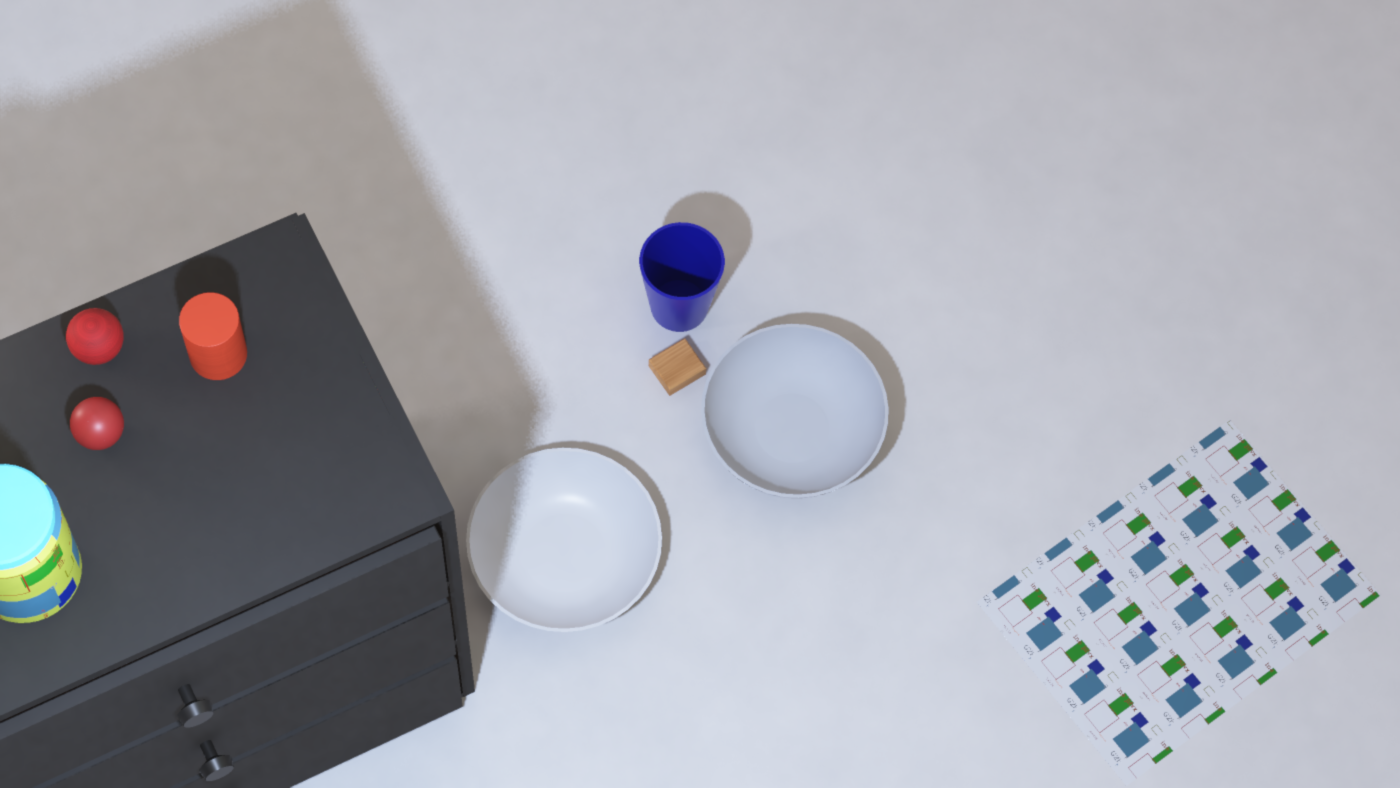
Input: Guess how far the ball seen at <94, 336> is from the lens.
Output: 2.47 meters
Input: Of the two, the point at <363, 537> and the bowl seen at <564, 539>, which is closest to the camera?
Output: The point at <363, 537>
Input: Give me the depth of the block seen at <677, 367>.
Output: 3.00 meters
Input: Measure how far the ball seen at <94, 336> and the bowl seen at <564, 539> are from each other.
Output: 0.61 meters
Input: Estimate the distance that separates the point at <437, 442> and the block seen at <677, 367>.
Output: 0.23 meters
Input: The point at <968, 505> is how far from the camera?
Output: 2.97 meters
